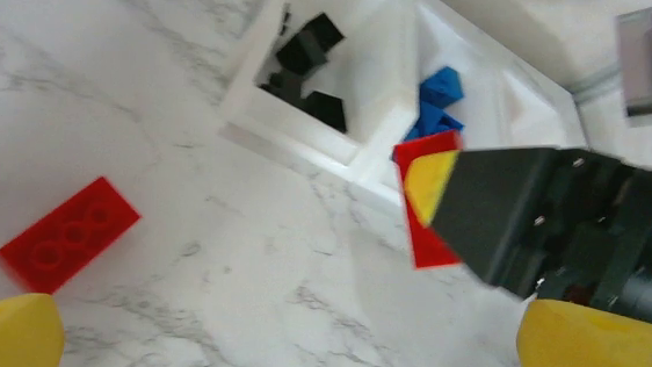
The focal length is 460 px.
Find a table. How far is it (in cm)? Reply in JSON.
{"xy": [53, 42], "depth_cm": 28.1}
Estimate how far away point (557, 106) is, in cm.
72.7
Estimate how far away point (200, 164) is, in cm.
30.9
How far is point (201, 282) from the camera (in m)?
0.278
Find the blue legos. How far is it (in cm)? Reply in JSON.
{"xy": [437, 95], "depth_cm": 45.0}
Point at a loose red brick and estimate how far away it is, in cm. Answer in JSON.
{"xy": [70, 234], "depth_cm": 22.8}
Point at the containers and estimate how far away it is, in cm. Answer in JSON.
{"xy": [275, 129], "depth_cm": 31.2}
